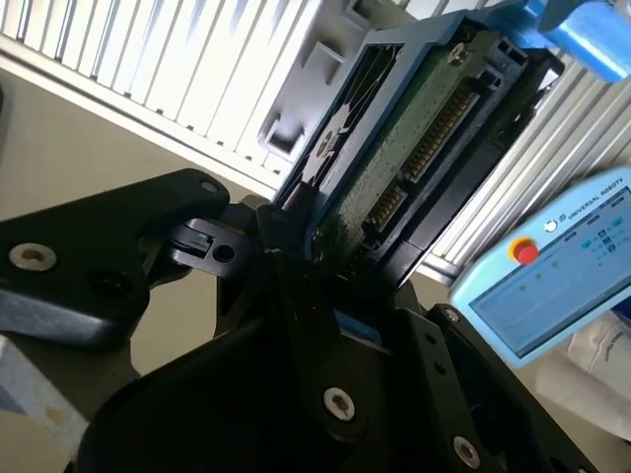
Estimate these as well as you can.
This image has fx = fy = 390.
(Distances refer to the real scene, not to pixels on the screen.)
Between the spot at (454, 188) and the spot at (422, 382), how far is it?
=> roughly 5.0 cm
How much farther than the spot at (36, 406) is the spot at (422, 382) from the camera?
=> roughly 2.1 cm
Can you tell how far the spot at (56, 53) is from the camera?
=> roughly 45.5 cm
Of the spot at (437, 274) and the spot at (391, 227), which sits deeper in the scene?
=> the spot at (437, 274)
